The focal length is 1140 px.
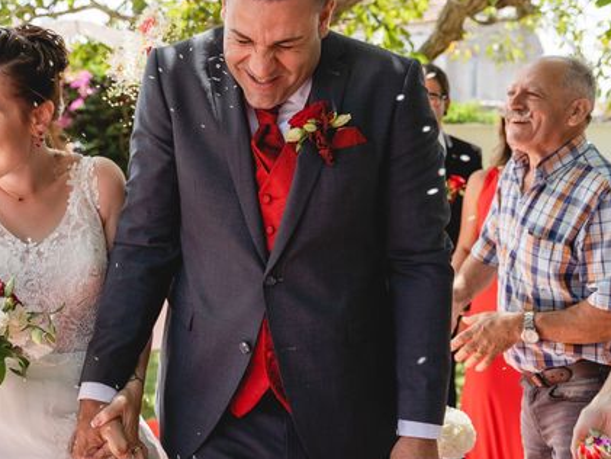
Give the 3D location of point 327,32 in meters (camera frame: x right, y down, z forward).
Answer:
(0.06, -0.50, 2.88)

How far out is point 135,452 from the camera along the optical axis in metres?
3.01

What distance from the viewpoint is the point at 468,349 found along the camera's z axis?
12.9 feet

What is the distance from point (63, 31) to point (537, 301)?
6.21 metres

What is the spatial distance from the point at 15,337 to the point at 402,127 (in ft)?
3.81

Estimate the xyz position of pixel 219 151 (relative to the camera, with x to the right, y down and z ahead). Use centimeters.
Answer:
(-21, -19, 280)

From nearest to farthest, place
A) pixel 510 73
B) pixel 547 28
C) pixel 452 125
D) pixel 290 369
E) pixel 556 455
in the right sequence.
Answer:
pixel 290 369, pixel 556 455, pixel 547 28, pixel 452 125, pixel 510 73

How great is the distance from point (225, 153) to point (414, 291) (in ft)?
1.90

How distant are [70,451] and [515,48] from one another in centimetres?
1134

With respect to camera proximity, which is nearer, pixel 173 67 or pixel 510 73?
pixel 173 67

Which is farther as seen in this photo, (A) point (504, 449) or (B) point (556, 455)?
(A) point (504, 449)

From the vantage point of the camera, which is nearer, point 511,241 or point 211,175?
point 211,175

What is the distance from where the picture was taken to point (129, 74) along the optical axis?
13.9ft

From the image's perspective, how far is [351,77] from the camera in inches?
112

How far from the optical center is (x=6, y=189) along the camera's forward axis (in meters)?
3.52

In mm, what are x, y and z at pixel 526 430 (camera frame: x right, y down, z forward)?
(826, 753, 4325)

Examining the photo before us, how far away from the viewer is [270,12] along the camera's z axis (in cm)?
260

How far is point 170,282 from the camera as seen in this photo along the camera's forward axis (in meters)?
2.98

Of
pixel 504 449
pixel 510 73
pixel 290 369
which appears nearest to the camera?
pixel 290 369

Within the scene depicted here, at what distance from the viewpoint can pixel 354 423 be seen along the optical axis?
113 inches

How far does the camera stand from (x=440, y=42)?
329 inches

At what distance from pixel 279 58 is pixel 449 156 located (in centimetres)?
418

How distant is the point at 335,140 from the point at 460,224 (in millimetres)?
3586
